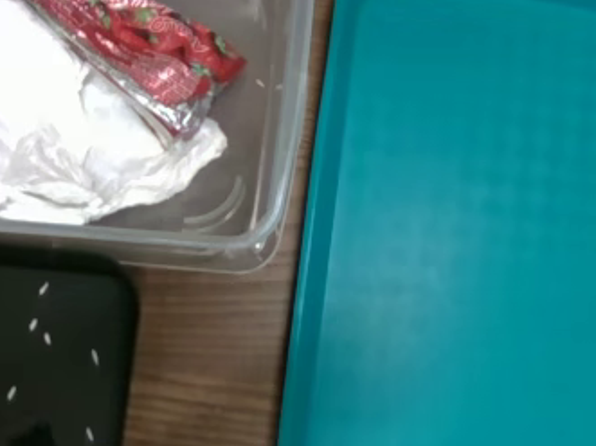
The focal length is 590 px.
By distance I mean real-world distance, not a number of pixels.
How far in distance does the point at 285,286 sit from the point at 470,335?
108 millimetres

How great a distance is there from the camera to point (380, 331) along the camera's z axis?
0.321 m

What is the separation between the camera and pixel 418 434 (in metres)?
0.314

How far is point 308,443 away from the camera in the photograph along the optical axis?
0.309 meters

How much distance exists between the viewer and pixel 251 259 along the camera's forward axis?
319 millimetres

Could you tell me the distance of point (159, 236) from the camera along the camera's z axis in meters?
0.242

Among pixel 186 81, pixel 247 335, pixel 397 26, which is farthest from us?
pixel 397 26

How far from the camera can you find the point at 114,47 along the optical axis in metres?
0.293

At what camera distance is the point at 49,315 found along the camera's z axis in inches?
12.13

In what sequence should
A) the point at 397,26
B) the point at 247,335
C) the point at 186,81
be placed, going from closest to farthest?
the point at 186,81 < the point at 247,335 < the point at 397,26

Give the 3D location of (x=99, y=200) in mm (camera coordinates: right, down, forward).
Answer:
(-92, -10, 282)

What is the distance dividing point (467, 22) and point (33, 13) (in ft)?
0.777

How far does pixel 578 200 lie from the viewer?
0.338 meters

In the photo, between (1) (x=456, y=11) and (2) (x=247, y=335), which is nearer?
(2) (x=247, y=335)

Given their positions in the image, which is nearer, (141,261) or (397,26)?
(141,261)

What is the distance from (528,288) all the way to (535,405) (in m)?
0.067

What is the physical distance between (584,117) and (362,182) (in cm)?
14.4

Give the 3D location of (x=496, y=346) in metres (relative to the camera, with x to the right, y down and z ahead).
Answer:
(0.113, 0.070, 0.324)

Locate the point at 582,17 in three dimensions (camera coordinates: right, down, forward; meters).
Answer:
(0.177, -0.128, 0.354)

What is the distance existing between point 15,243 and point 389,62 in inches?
8.89

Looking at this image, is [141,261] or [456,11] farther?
[456,11]

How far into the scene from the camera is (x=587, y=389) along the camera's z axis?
323 mm

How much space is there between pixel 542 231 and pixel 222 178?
0.613 ft
